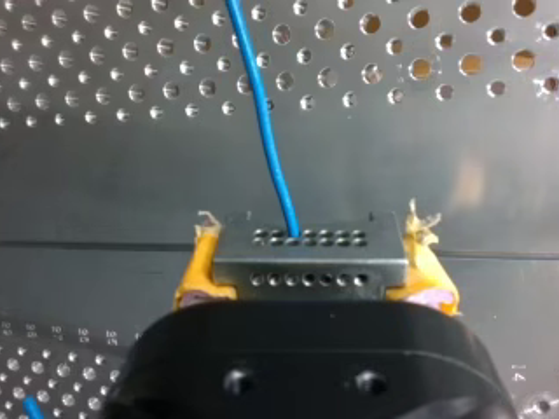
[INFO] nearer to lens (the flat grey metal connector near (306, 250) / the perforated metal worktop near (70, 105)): flat grey metal connector
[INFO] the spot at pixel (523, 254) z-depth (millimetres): 237
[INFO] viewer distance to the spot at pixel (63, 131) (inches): 13
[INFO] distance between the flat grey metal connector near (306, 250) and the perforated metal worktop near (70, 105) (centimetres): 25
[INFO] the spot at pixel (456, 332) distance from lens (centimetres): 8
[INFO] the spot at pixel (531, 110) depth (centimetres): 23
